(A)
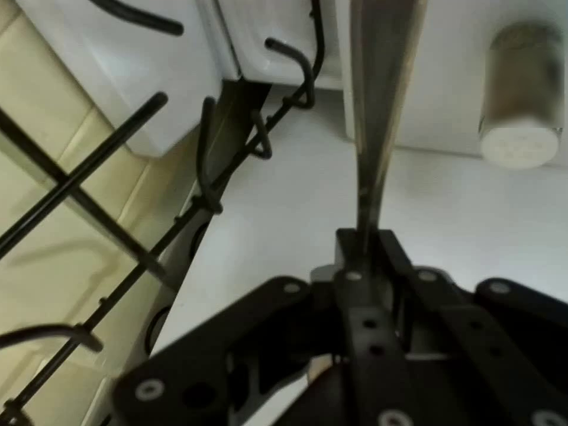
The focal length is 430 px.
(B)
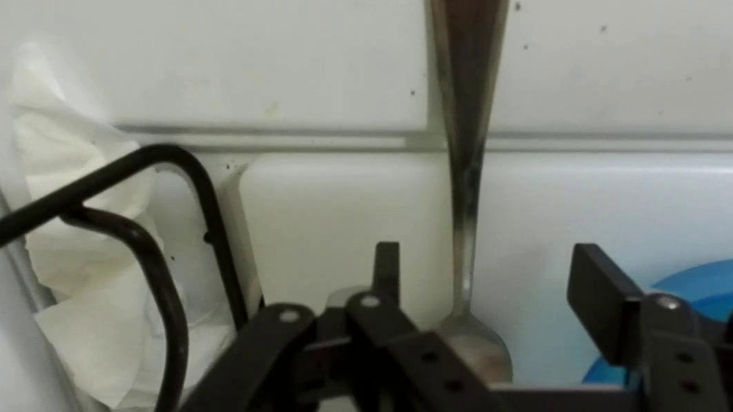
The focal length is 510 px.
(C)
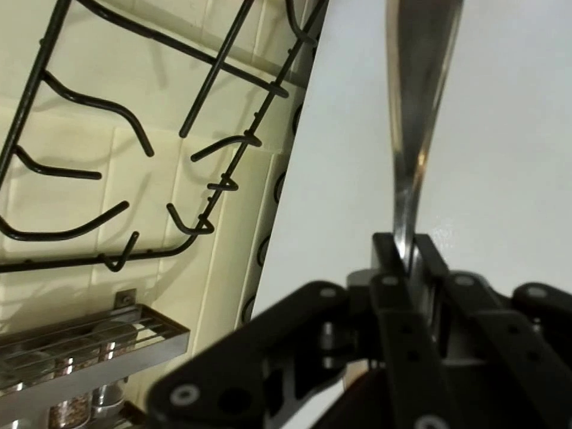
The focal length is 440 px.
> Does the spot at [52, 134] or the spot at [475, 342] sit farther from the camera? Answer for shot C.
the spot at [52, 134]
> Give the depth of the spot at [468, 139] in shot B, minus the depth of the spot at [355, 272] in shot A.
1.1 inches
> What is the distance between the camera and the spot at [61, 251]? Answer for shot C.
~16.5 inches
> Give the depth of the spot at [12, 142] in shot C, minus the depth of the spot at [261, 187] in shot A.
-2.9 inches
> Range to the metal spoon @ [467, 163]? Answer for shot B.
~6.4 inches
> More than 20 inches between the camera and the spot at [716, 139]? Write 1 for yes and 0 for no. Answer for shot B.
0
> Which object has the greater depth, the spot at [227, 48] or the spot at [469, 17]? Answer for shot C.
the spot at [469, 17]
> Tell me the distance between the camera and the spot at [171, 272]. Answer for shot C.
~21.1 inches
